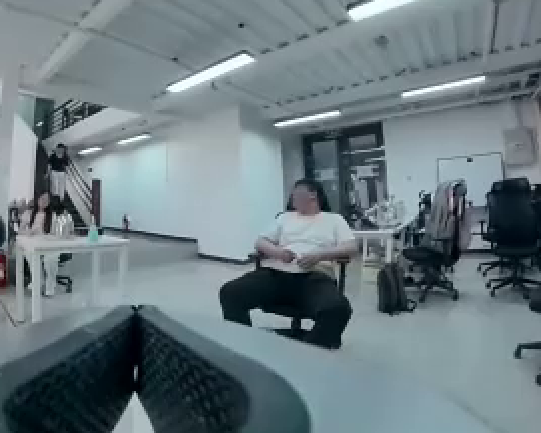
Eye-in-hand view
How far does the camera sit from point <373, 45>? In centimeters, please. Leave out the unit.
357.7

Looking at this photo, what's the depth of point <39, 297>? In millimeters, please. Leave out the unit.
1679

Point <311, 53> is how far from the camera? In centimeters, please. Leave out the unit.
329.7

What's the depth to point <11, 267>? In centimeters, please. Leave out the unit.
271.0

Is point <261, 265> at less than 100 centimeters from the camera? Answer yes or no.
No

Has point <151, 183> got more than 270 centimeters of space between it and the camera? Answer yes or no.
Yes

